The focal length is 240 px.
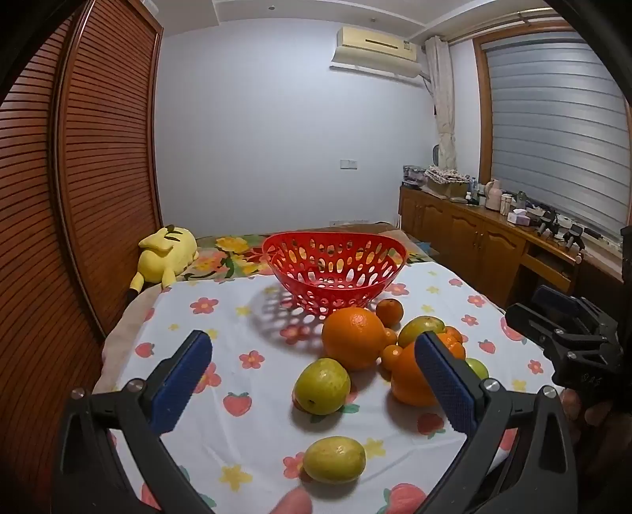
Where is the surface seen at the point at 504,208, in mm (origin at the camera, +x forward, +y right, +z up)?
(1346, 1395, 397)

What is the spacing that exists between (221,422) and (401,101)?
8.852 ft

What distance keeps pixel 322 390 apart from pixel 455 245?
5.960 ft

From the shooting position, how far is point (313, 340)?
0.35 metres

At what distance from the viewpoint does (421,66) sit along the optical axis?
1.63 meters

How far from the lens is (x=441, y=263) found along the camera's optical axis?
6.074 feet

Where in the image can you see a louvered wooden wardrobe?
(98, 158)

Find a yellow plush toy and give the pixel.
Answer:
(167,253)

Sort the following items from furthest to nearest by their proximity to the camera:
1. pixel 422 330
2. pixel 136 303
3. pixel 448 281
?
pixel 136 303 > pixel 448 281 > pixel 422 330

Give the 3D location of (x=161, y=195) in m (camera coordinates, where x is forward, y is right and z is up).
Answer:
(1.884, -1.421, 0.622)

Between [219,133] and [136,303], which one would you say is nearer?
[136,303]

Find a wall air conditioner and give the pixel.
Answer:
[377,49]

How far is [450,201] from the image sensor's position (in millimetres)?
1661

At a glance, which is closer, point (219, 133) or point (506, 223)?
point (506, 223)

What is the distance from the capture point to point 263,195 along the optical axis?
2.12m

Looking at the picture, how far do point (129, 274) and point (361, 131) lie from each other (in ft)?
7.11

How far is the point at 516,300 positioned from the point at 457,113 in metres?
1.77

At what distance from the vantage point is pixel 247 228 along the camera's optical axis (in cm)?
222.0

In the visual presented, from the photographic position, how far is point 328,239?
525mm

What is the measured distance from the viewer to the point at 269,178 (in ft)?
6.79
